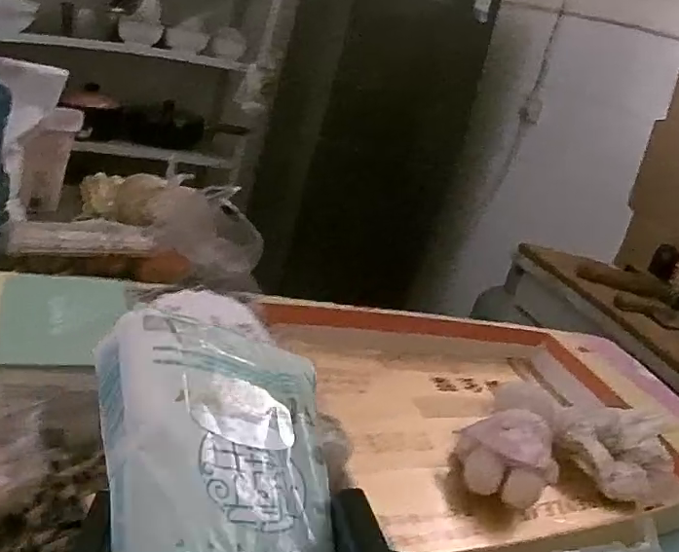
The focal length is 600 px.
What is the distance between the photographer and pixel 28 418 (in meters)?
0.199

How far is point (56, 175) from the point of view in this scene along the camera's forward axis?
1.300 m

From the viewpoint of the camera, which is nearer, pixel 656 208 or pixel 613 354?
pixel 613 354

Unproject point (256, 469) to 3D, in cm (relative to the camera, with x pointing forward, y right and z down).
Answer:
(10.7, -1.5, 3.6)

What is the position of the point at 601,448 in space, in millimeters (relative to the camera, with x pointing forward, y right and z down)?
(374, 185, 111)

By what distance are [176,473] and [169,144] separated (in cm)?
201.7

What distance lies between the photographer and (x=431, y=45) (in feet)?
6.335

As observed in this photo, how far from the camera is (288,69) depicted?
2.177m

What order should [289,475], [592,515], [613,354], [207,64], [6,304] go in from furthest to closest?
1. [207,64]
2. [613,354]
3. [592,515]
4. [6,304]
5. [289,475]

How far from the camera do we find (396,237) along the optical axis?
223.6 cm

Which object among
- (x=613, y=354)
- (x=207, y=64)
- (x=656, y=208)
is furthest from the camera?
(x=207, y=64)

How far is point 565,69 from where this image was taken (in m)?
1.946

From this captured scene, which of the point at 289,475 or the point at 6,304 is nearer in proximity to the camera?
the point at 289,475

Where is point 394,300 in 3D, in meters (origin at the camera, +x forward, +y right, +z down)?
(2.380, 0.217, 0.094)

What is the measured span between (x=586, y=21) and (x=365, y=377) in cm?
195.2

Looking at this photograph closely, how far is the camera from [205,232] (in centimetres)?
110.6

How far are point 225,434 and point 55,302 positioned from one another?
0.613 feet

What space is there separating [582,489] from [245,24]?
202.0 centimetres

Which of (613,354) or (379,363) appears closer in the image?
(379,363)

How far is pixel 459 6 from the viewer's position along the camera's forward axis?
1892mm

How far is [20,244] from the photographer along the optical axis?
880mm

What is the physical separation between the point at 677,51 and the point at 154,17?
64.55 inches

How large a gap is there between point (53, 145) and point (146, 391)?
1.328 metres
